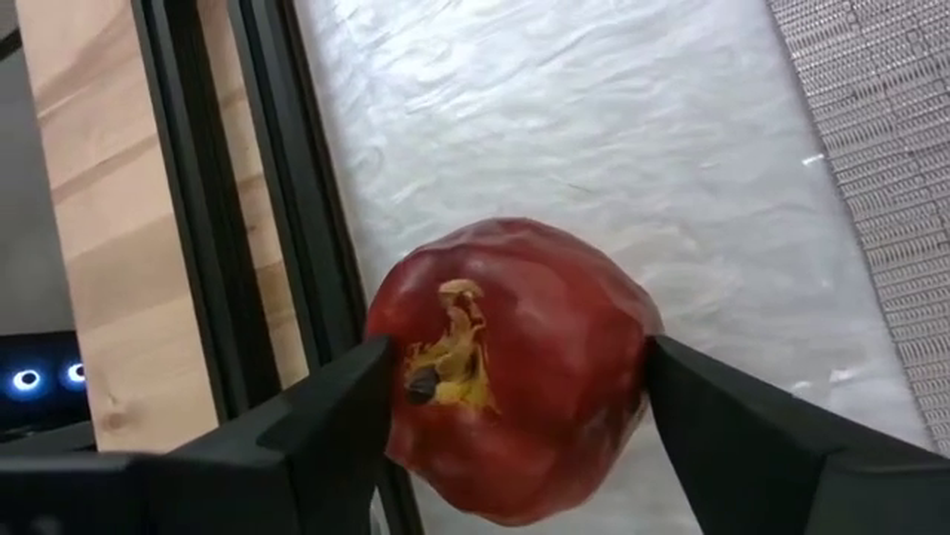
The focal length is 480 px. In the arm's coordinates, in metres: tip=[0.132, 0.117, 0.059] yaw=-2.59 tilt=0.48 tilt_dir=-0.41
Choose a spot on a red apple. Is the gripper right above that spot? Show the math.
Red apple: at (505, 388)
Spot straight below the gripper: (523, 355)
Offset right in the picture ≈ 0.000 m
Offset up in the picture ≈ -0.004 m
Picture right, in the arm's axes = (cos(yaw), sin(yaw)) = (cos(-2.59), sin(-2.59)) = (-0.852, -0.524)
Picture up, in the arm's axes = (-sin(yaw), cos(yaw)) = (0.524, -0.852)
Move = offset right × picture right + offset up × picture up = 0.000 × (-0.852, -0.524) + (-0.004) × (0.524, -0.852) = (-0.002, 0.003) m
Goal = tip + move = (0.132, 0.117) + (-0.002, 0.003) = (0.130, 0.120) m
Length of the move = √((-0.002)² + 0.003²) = 0.004 m
Lined up (within 0.02 m)? 0.004 < 0.02, so yes
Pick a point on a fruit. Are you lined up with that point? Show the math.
Fruit: at (401, 378)
Spot straight below the gripper: (523, 355)
Offset right in the picture ≈ -0.022 m
Offset up in the picture ≈ -0.004 m
Picture right, in the arm's axes = (cos(yaw), sin(yaw)) = (cos(-2.59), sin(-2.59)) = (-0.852, -0.524)
Picture up, in the arm's axes = (-sin(yaw), cos(yaw)) = (0.524, -0.852)
Move = offset right × picture right + offset up × picture up = -0.022 × (-0.852, -0.524) + (-0.004) × (0.524, -0.852) = (0.017, 0.015) m
Goal = tip + move = (0.132, 0.117) + (0.017, 0.015) = (0.149, 0.132) m
Length of the move = √(0.017² + 0.015²) = 0.023 m
Lined up (within 0.02 m)? 0.023 ≥ 0.02, so no
